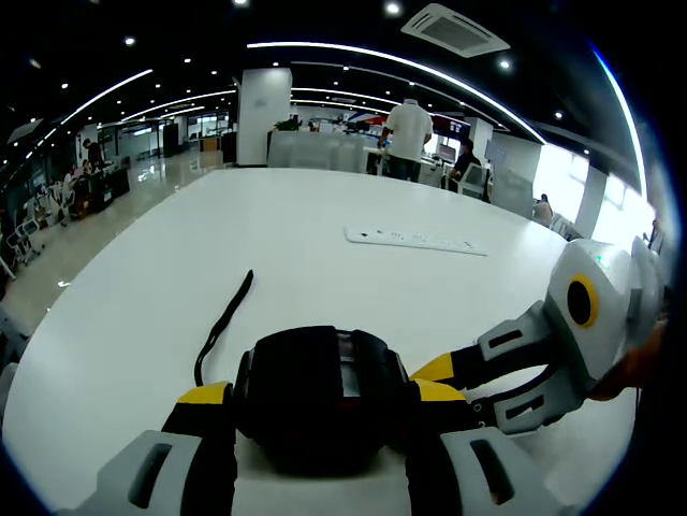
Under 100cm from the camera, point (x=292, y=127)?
No.

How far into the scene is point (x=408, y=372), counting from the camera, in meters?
0.169m.

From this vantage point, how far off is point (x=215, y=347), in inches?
6.6in.

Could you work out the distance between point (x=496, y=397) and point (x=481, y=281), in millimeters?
246mm.

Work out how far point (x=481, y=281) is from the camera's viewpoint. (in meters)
0.297m.

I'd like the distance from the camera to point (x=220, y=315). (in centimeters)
19.7cm.

